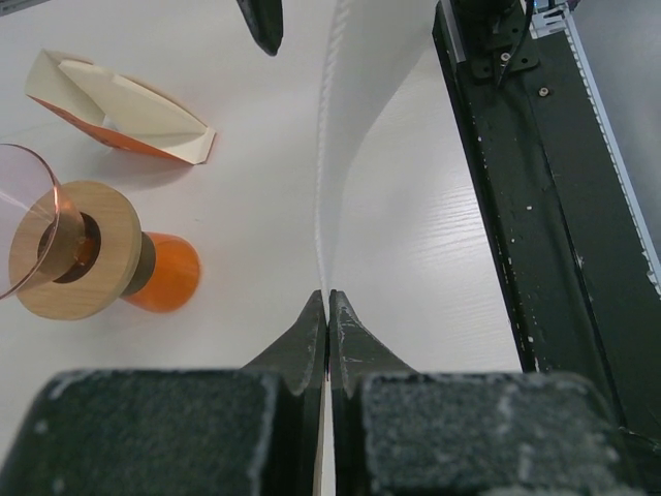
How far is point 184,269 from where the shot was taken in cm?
43.6

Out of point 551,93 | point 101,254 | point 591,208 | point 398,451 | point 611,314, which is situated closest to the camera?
point 398,451

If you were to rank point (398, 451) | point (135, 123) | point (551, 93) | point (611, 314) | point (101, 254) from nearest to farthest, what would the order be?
1. point (398, 451)
2. point (101, 254)
3. point (611, 314)
4. point (551, 93)
5. point (135, 123)

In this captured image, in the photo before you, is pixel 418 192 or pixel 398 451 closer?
pixel 398 451

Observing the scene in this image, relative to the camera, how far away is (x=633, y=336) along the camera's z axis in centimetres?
35.8

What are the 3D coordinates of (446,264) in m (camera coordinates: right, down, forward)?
(0.114, 0.013, 0.410)

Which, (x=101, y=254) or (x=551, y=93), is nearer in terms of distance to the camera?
(x=101, y=254)

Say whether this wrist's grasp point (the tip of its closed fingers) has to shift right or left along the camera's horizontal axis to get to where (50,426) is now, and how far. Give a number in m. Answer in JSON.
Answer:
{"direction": "left", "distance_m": 0.021}

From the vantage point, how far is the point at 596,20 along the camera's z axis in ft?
1.433

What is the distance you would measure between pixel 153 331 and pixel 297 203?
0.718 ft

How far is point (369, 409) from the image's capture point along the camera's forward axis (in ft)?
0.115

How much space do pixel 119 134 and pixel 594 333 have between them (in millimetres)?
512

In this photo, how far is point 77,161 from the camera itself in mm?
532

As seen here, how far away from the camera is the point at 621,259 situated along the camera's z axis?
0.374 metres

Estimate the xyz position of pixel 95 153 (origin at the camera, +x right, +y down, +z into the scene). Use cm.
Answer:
(-31.6, -12.9, 53.0)

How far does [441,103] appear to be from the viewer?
0.452 m

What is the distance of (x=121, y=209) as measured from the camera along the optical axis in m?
0.334

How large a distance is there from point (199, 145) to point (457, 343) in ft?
1.229

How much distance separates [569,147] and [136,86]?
46.0 cm

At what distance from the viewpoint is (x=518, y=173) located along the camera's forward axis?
414 mm

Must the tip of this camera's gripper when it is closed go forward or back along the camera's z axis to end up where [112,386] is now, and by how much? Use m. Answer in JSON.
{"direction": "back", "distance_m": 0.115}

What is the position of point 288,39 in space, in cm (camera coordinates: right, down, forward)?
(-5.8, -26.9, 51.2)

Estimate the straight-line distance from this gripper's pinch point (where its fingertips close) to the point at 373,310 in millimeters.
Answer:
269

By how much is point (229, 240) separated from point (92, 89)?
0.226 metres

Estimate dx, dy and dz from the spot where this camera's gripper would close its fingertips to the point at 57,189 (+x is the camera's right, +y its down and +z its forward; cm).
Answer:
(-18.0, -5.8, 11.3)

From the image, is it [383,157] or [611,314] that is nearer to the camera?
[611,314]

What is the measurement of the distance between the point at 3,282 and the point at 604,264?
0.518 meters
